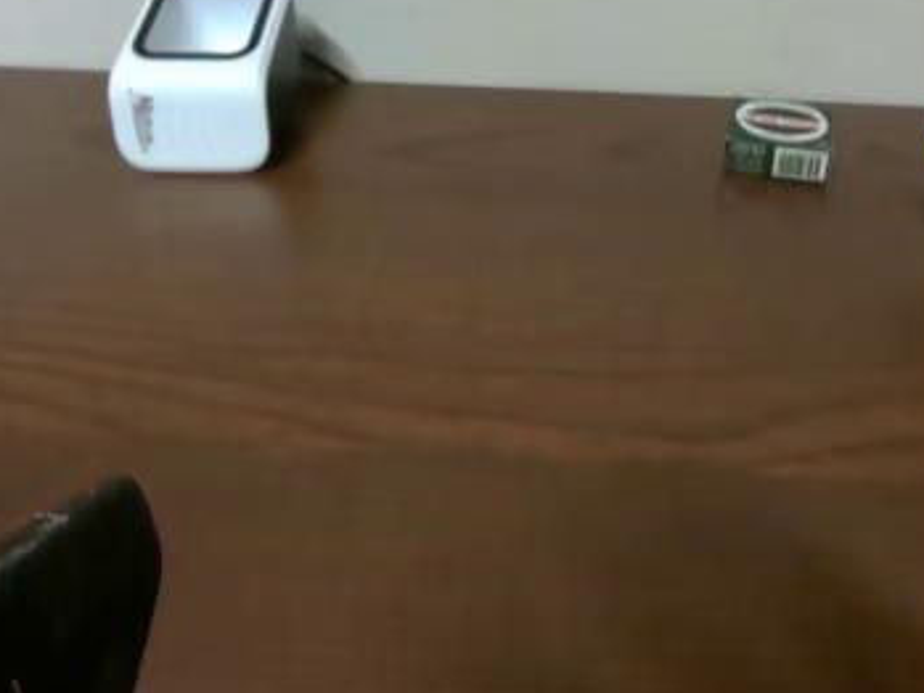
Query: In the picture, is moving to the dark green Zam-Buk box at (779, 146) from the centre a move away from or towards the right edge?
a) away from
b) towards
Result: b
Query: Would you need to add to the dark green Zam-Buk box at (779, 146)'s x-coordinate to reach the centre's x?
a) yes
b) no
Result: b
